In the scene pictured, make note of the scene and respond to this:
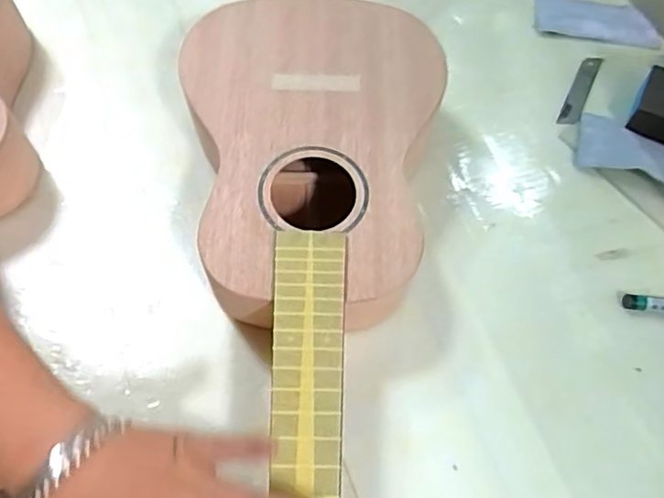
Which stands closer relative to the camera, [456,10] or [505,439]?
[505,439]

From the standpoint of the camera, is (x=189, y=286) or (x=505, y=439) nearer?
(x=505, y=439)

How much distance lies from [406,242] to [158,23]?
365 mm

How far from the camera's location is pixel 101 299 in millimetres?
441

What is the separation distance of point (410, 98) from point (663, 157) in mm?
233

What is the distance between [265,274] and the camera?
378 millimetres

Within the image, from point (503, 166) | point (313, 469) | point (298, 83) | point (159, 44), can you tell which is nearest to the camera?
point (313, 469)

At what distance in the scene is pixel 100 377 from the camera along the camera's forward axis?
0.405m

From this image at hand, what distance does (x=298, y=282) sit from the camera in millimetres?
374

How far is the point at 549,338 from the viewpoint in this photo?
0.431 m

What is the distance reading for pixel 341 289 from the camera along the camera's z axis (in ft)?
1.223

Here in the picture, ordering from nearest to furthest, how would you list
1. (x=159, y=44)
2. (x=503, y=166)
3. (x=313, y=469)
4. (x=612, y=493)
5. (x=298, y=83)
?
1. (x=313, y=469)
2. (x=612, y=493)
3. (x=298, y=83)
4. (x=503, y=166)
5. (x=159, y=44)

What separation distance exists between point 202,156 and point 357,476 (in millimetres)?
286

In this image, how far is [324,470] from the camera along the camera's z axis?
32.7cm

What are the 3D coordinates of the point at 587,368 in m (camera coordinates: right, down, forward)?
(0.185, 0.087, 0.426)

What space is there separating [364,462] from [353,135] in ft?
0.748

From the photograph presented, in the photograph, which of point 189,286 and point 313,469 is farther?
point 189,286

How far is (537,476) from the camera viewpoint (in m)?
0.388

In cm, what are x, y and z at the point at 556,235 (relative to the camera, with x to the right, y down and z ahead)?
(17.9, -1.1, 46.9)

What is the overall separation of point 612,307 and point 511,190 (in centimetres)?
12.0

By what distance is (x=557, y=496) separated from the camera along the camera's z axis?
15.11 inches

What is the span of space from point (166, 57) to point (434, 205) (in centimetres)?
29.6

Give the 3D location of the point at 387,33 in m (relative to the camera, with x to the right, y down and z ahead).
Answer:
(0.044, -0.170, 0.464)
